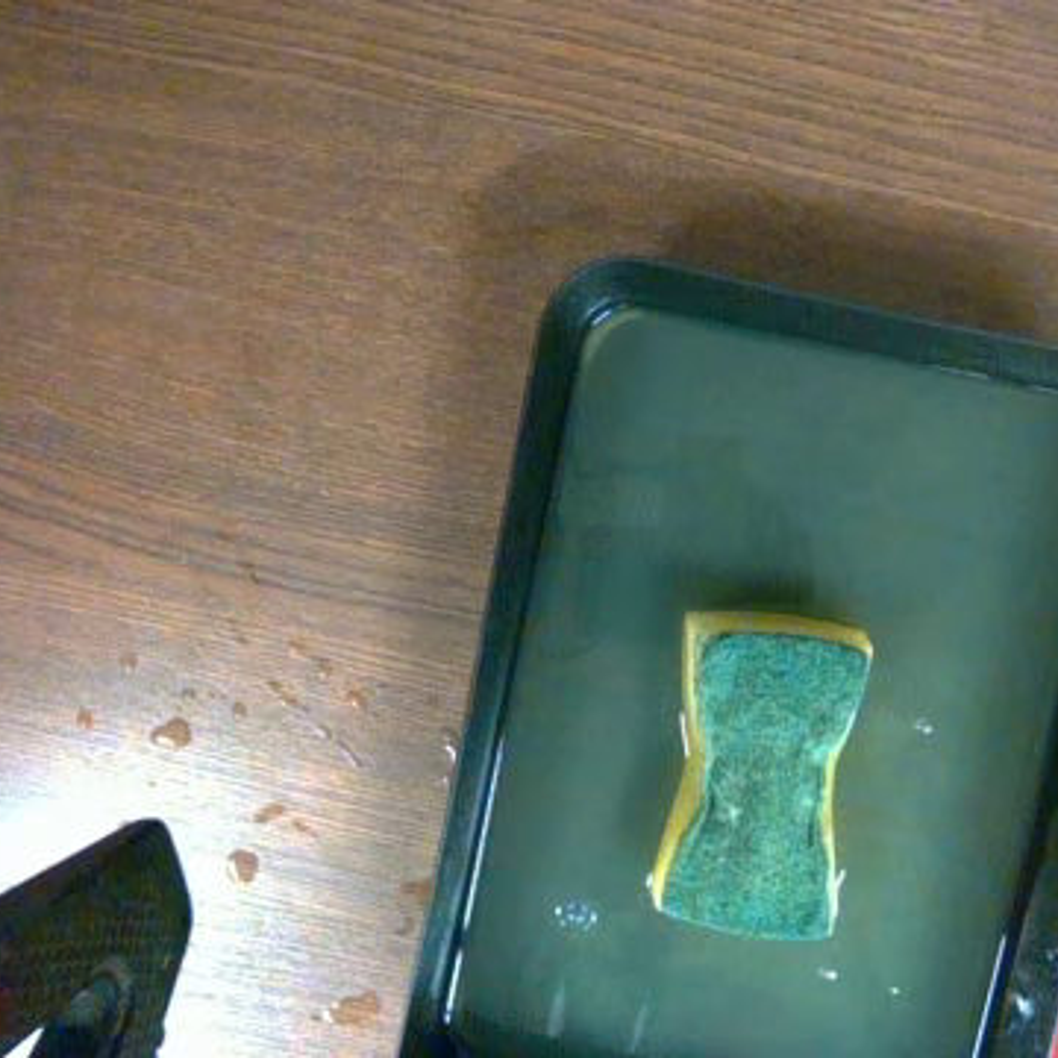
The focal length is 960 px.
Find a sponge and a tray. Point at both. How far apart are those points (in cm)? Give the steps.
Sponge: at (747, 880), depth ~ 28.7 cm
Tray: at (812, 456), depth ~ 30.5 cm
Difference in the image plane ~ 13.1 cm
Depth difference = 30.5 - 28.7 = 1.8 cm
Distance = sqrt(difference in the image plane**2 + depth difference**2) = sqrt(13.1**2 + 1.8**2) = 13.2 cm
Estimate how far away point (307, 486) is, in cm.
31.6
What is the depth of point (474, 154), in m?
0.309
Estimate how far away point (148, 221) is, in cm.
31.4
